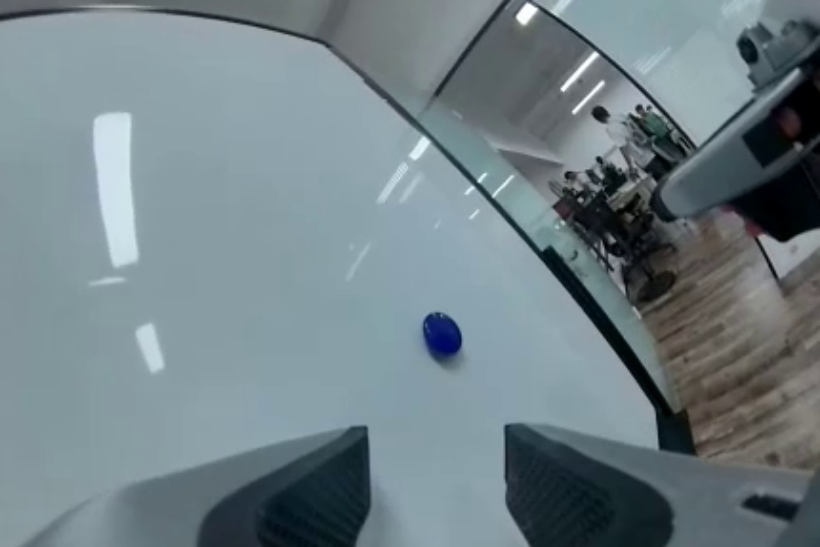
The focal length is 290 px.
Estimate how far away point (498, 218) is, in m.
0.393
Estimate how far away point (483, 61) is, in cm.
175.0
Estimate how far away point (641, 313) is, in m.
2.264
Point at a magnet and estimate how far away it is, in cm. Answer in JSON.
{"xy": [441, 334], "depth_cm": 18.0}
